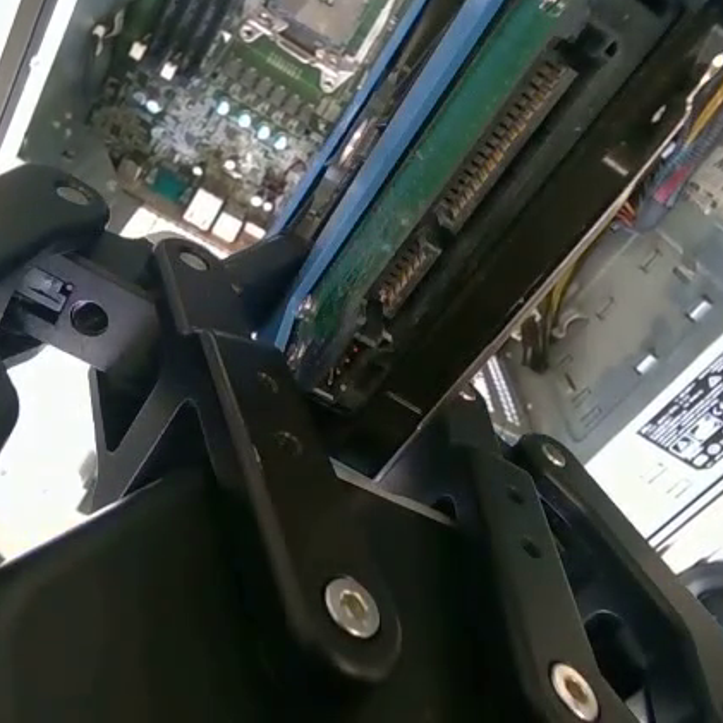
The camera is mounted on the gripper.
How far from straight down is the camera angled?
33 deg
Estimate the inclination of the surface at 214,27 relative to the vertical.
89 deg
